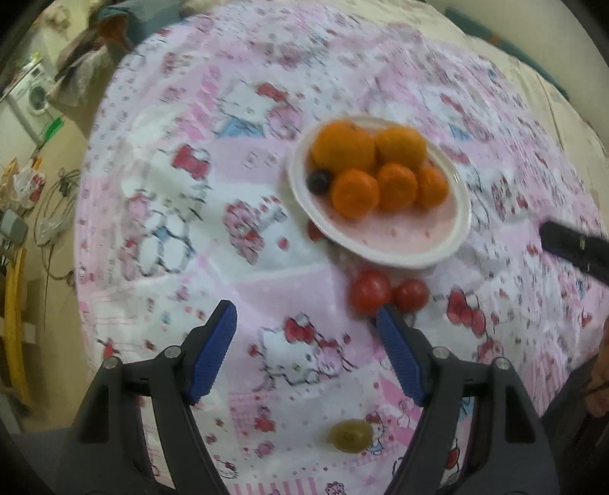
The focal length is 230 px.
Depth-wise, how much farther is point 296,53 than point 313,354?
A) 0.15 m
B) 0.10 m
C) 0.22 m
A)
Depth-wise, how much farther is point 497,298 than point 345,403?
A) 0.02 m
B) 0.04 m
B)
Depth-wise, how much farther is point 201,139 than point 251,424?
A) 0.05 m
B) 0.08 m
B)
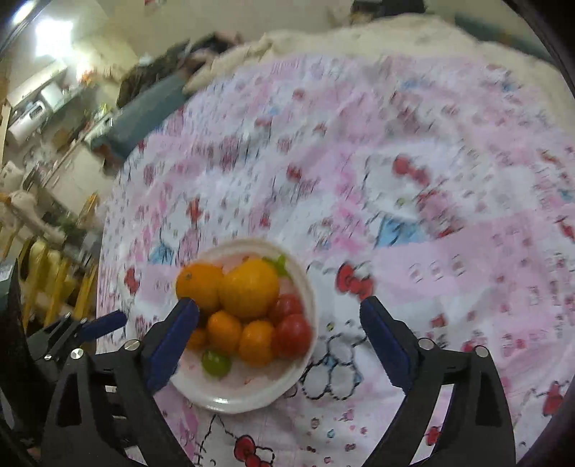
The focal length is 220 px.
Depth-wise, how much farther is point 337,116 than point 410,111?
A) 0.06 m
B) 0.03 m
A)
Depth-wise, how much farther is point 182,93 than point 151,255?
A) 0.08 m
B) 0.12 m
C) 0.28 m
D) 0.18 m
C)
